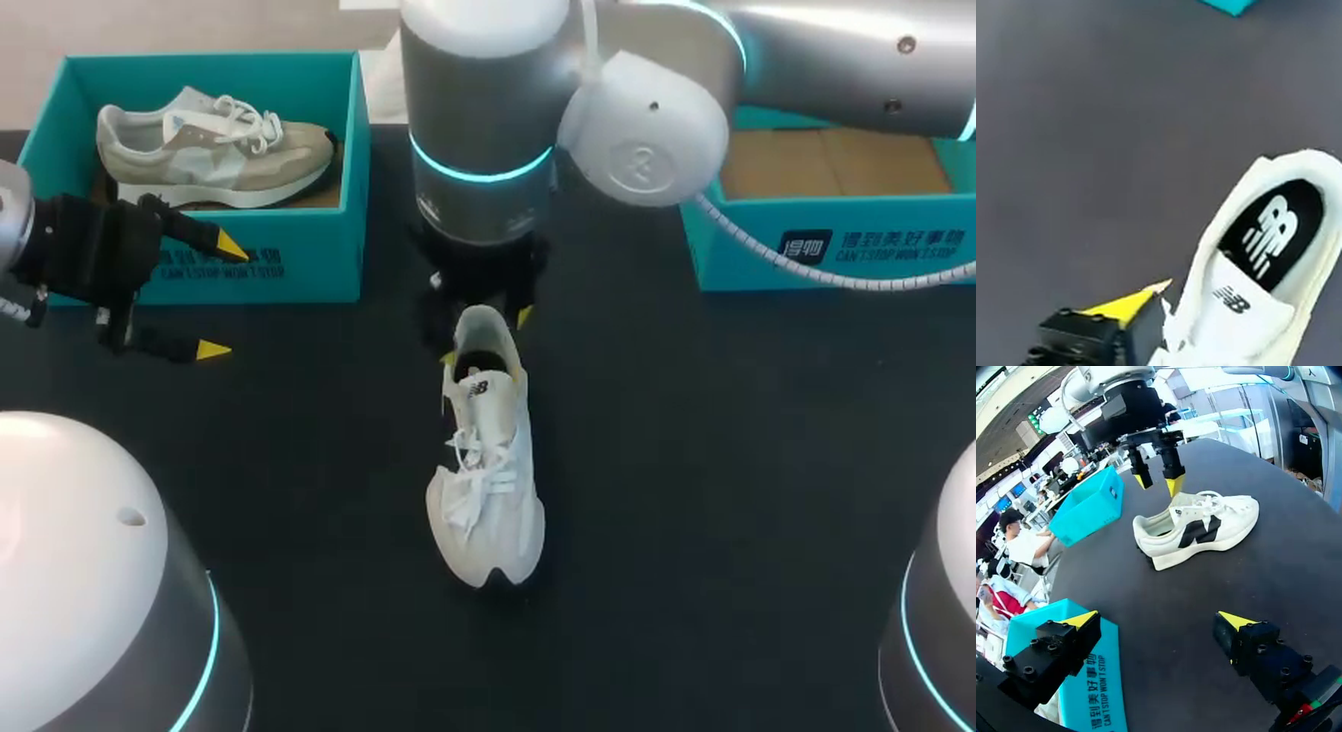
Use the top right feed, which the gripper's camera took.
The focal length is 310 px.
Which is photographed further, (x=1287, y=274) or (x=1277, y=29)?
(x=1277, y=29)

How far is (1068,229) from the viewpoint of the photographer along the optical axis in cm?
29.7

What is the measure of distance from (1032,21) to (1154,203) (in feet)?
0.956

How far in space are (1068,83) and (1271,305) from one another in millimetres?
288

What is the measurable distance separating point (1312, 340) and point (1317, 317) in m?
0.023

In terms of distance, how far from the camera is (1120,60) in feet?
1.005

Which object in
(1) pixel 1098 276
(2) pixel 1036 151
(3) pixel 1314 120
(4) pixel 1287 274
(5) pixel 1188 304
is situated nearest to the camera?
(5) pixel 1188 304

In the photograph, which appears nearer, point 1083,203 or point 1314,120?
point 1314,120

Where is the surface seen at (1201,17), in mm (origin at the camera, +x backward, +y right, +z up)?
(-292, 35, 172)

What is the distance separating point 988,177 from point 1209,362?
1.002 ft

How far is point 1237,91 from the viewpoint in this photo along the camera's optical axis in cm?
27.2

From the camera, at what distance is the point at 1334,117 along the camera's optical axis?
248mm

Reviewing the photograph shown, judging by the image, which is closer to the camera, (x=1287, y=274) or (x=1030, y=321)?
(x=1287, y=274)

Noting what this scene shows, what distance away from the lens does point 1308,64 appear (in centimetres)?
25.9

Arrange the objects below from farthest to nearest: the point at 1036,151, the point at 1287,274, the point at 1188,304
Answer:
the point at 1036,151, the point at 1287,274, the point at 1188,304

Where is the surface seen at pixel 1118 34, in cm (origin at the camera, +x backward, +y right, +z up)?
(-31.2, -5.2, 15.7)

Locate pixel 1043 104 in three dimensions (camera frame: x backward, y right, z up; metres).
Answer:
(-0.323, -0.133, 0.083)

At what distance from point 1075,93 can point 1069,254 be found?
0.159 meters

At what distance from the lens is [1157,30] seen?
0.301 metres

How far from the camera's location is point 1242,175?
0.861 feet

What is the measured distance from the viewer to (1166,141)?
283 mm

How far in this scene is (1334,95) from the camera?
25.0 centimetres

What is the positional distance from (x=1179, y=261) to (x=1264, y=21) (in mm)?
248
